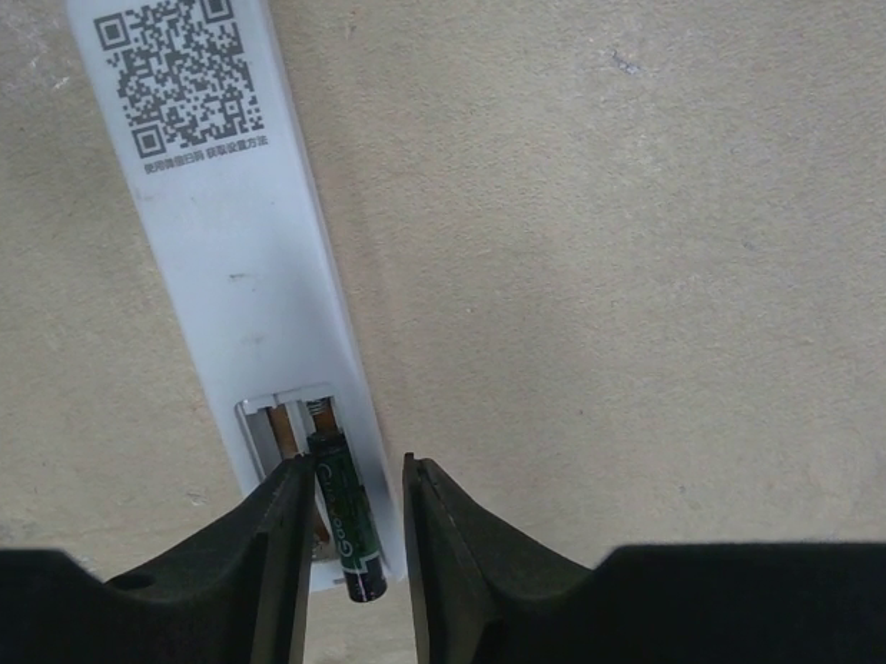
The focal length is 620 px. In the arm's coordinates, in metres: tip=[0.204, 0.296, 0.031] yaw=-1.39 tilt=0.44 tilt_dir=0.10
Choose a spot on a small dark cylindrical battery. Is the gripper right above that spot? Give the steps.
Small dark cylindrical battery: at (354, 534)
Going straight down, the gripper lands at: (360, 456)
Gap right in the picture ≈ -0.002 m
Gap up in the picture ≈ -0.020 m
Picture right, in the arm's axes = (cos(yaw), sin(yaw)) = (cos(-1.39), sin(-1.39)) = (0.180, -0.984)
Picture up, in the arm's axes = (-sin(yaw), cos(yaw)) = (0.984, 0.180)
Move = gap right * picture right + gap up * picture up = -0.002 * (0.180, -0.984) + (-0.020) * (0.984, 0.180) = (-0.020, -0.002) m
Goal = tip + move = (0.204, 0.296) + (-0.020, -0.002) = (0.184, 0.294) m
Length of the move = sqrt((-0.020)^2 + (-0.002)^2) = 0.02010 m
Lined up (within 0.02 m)? 0.02010 >= 0.02, so no
